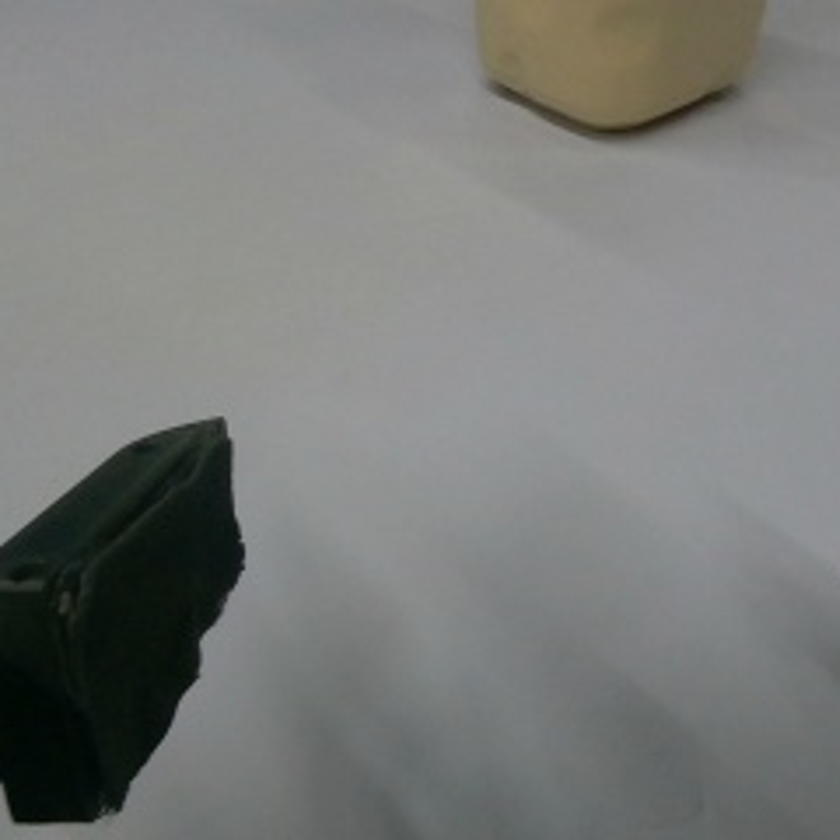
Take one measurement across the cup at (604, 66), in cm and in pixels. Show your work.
Real size ≈ 9.4 cm
Edge pixels: (484, 66), (747, 66)
Size in pixels = 747 − 484 = 263 px
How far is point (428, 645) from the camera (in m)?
0.134
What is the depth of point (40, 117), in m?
0.289
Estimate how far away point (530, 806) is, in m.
0.115
